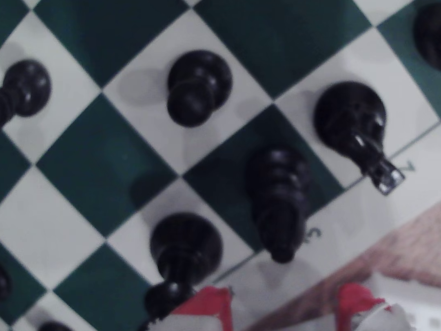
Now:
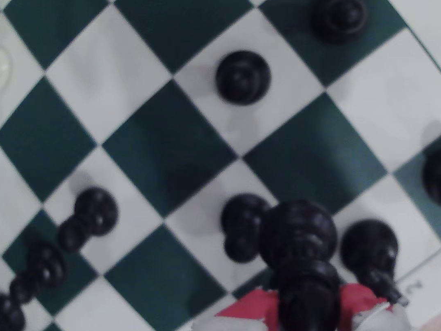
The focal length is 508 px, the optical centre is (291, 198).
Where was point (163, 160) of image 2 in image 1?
[102, 18]
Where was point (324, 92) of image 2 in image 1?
out of view
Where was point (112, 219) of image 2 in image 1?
[43, 95]
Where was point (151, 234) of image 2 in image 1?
[88, 108]
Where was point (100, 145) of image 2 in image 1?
[32, 10]
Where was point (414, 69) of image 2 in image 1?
out of view
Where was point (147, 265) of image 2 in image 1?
[82, 146]
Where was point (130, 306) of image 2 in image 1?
[65, 199]
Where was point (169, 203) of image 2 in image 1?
[108, 69]
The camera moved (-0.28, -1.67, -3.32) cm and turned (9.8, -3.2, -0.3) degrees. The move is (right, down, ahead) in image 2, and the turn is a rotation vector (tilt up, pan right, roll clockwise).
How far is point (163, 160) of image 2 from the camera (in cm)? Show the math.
Same point in image 1: (102, 18)
Lens distortion: too large to triangulate
Depth by eye ≈ 17.3 cm
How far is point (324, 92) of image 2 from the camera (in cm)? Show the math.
Same point in image 1: out of view, so can't triangulate
Depth by eye ≈ 16.7 cm
